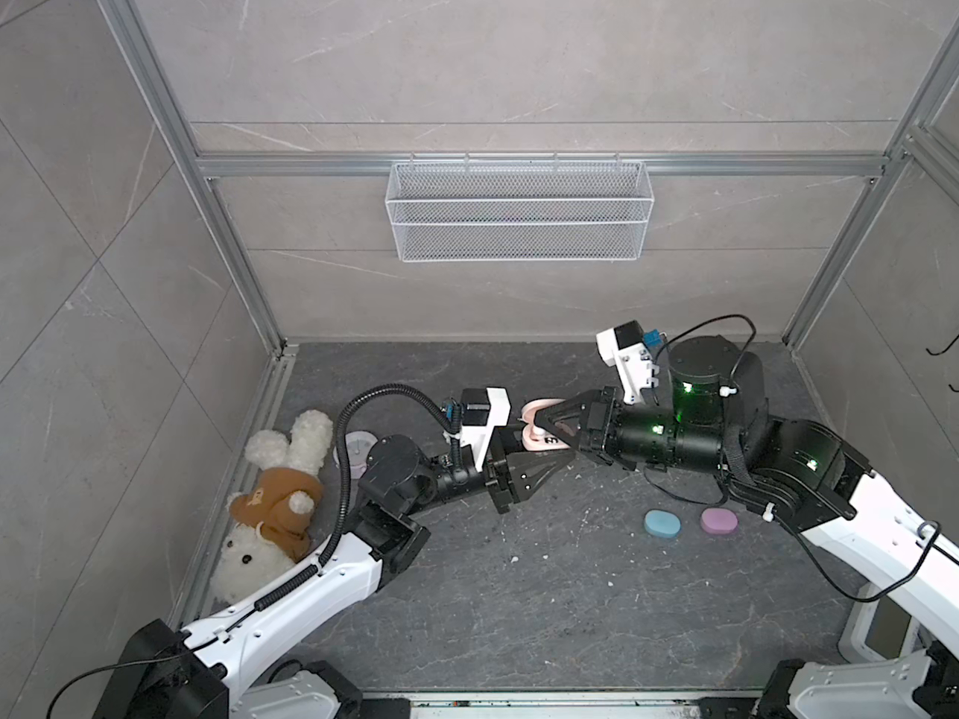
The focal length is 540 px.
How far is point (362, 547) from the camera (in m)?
0.56
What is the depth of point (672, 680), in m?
0.79
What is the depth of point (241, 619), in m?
0.46
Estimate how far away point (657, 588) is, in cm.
87.6
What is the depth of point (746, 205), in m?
1.02
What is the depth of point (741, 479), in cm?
43.8
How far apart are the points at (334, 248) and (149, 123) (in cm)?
34.3
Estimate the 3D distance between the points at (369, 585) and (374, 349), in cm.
74.5
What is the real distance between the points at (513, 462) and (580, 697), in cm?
42.1
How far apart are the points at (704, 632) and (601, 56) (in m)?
0.89
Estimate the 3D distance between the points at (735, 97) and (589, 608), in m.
0.85
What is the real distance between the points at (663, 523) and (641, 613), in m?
0.15
